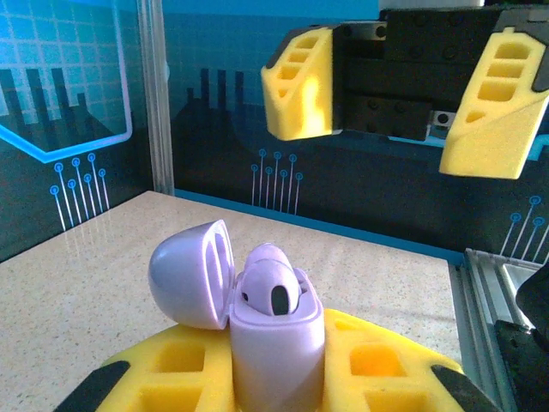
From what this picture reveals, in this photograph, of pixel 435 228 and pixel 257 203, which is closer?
pixel 435 228

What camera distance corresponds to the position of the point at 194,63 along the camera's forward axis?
74.4cm

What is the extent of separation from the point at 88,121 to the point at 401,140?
2.013 feet

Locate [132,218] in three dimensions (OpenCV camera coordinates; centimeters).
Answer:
(-30.3, 2.8, 71.1)

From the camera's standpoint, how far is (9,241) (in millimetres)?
557

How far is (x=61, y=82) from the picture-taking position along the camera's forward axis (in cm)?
58.9

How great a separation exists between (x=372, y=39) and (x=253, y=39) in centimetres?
55.7

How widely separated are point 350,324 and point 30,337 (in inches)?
19.19

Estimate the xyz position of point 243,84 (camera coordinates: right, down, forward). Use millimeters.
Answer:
(-68, -261, 721)

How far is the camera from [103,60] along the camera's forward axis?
65.9 centimetres

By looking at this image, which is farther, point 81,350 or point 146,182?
point 146,182

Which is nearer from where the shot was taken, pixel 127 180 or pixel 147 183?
pixel 127 180

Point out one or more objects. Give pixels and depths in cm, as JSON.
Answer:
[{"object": "case", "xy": [279, 352], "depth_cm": 6.2}, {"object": "earbud", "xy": [270, 287], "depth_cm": 6.7}]

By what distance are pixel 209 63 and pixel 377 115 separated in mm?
624

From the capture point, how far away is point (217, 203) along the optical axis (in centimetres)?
83.6

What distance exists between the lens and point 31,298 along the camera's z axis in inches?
18.80

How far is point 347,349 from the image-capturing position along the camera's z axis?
67 millimetres

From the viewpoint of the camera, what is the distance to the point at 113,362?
0.204 ft
